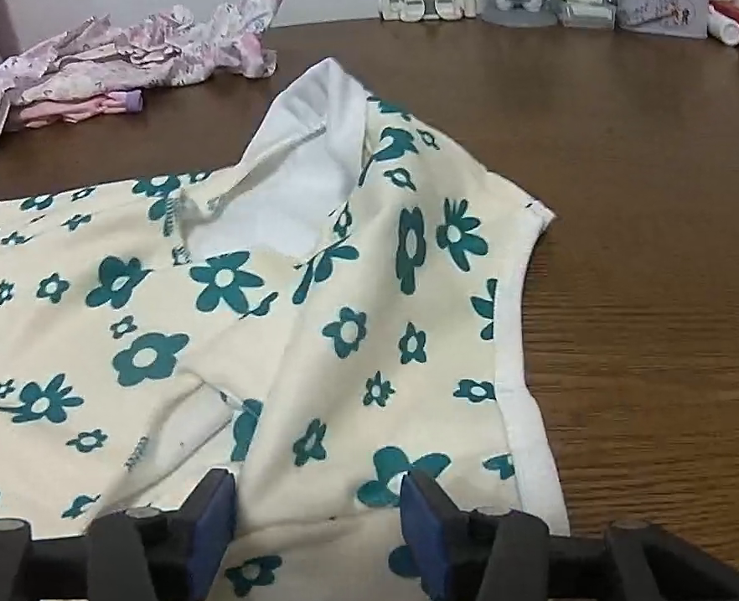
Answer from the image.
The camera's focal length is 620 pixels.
> Say whether point [61, 85] sits closer to the lens than point [720, 136] does. True or false?
False
> I'm checking: point [435, 90] further than 0.9 m from the camera? True or false?
False
> Is the camera more than 0.3 m away from point [328, 562]? True or false?
False
> Does point [319, 400] or point [641, 178] sit farther from the camera?
Point [641, 178]
> Taking depth into account, what's the distance between point [328, 562] and point [61, 85]?
0.500 m
> How far do you reckon point [435, 90] is from point [720, 136]?
0.205 m
> Please tell me the depth of point [719, 545] as seen from the camera.
0.148 m
> How far is point [319, 400] away from point [719, 545]?
0.122 m
